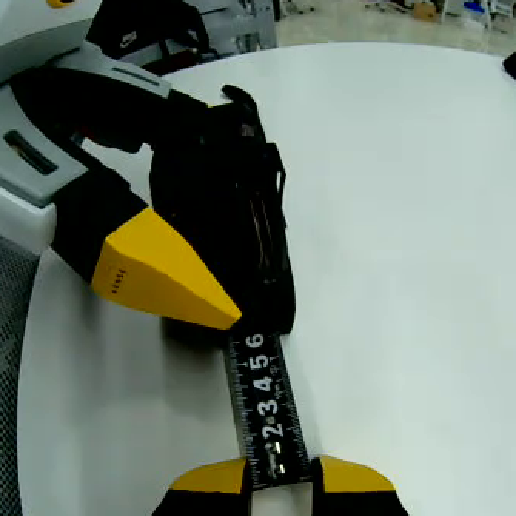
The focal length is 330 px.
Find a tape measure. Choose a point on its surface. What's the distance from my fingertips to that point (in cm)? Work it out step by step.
Where the fingertips would meet: pixel (290, 445), depth ≈ 12.5 cm
Tape measure: pixel (259, 385), depth ≈ 12.0 cm
Ahead = object depth - fingertip depth = 12.0 - 12.5 = -0.5 cm
Right of the fingertips ≈ -1.2 cm
Down from the fingertips ≈ -2.8 cm
Distance = √(ahead² + right² + down²) = √((-0.5)² + (-1.2)² + (-2.8)²) = 3.1 cm
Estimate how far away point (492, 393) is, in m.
0.130
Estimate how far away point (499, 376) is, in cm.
13.3
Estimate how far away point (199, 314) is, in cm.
10.6
